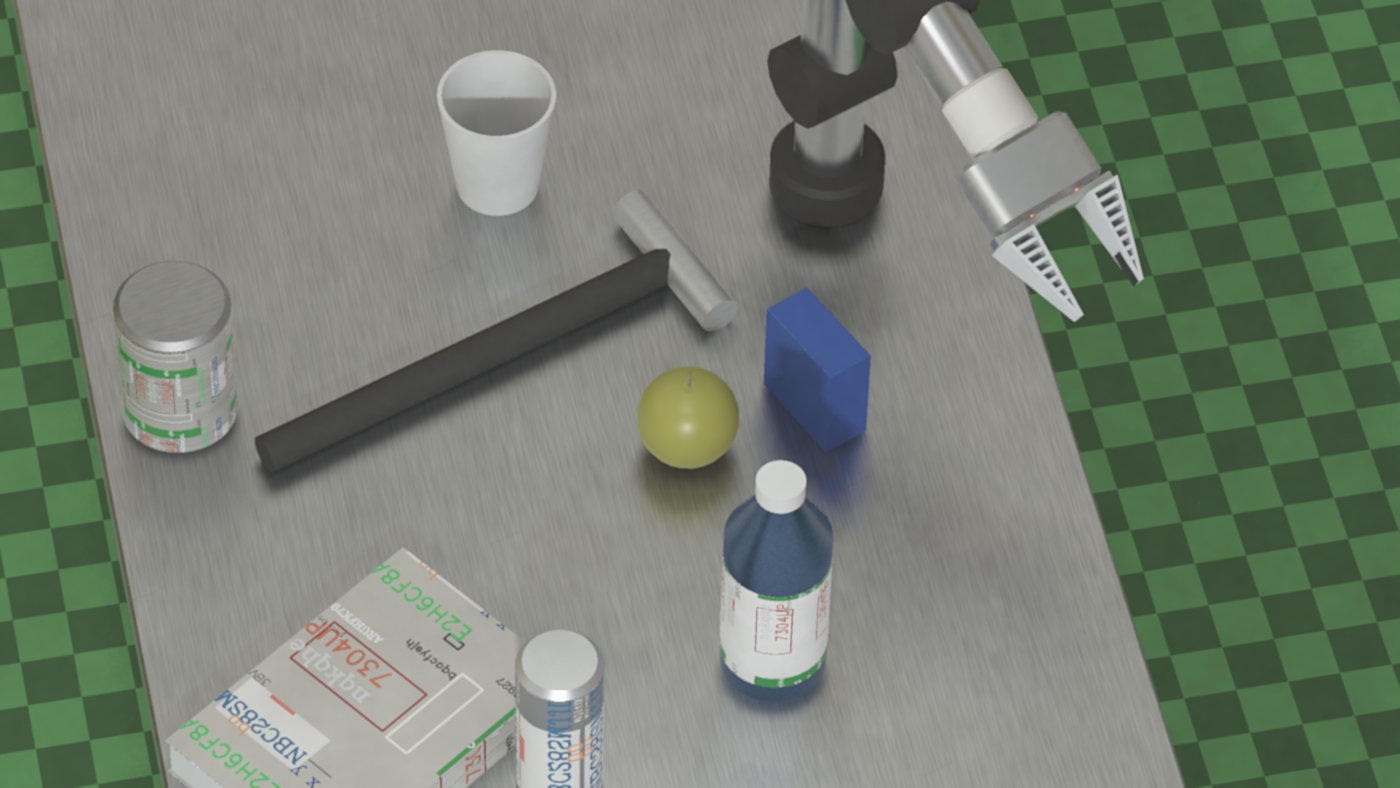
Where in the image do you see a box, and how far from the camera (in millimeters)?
(816,369), 3913 millimeters

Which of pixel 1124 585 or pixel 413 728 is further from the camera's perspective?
pixel 1124 585

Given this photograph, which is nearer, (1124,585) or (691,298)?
(691,298)

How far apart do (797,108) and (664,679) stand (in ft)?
1.323

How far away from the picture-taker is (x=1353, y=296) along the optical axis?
5024 millimetres

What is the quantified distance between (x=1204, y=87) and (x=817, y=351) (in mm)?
1317

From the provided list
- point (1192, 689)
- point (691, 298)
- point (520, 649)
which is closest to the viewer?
point (520, 649)

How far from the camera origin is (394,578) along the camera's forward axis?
3.851m

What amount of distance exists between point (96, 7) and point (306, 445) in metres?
0.420

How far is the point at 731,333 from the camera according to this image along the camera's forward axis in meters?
4.021

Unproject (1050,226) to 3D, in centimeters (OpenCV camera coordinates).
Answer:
(28.6, -13.7, 506.5)

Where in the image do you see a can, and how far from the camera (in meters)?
(176, 356), 3.871 meters

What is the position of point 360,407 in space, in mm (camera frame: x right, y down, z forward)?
(-216, 9, 3947)

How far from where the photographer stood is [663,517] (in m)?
3.926

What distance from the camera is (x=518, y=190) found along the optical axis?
4.061 m

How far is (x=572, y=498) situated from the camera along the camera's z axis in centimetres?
393.4

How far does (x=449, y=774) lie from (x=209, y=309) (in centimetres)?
34.4

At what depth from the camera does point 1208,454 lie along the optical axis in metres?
4.920

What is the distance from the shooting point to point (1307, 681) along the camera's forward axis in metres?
4.782
